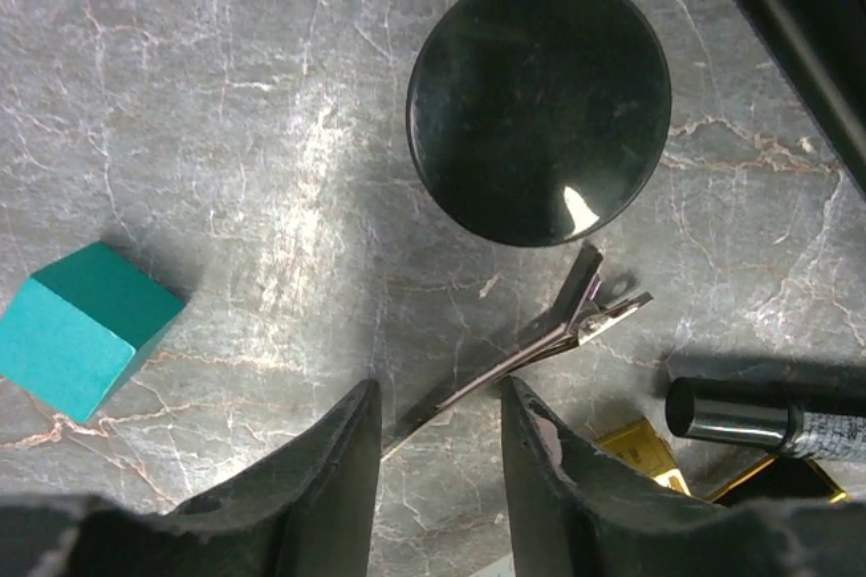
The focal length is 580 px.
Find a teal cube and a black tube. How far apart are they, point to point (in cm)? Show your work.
Teal cube: pixel (92, 312), depth: about 11.7 cm
Black tube: pixel (814, 423), depth: about 13.6 cm
Difference across the image: about 16.3 cm
Depth difference = 13.6 - 11.7 = 1.9 cm
Total distance = sqrt(difference across the image^2 + depth difference^2) = sqrt(16.3^2 + 1.9^2) = 16.4 cm
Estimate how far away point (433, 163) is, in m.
0.098
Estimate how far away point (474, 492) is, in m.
0.165
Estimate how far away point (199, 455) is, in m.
0.159
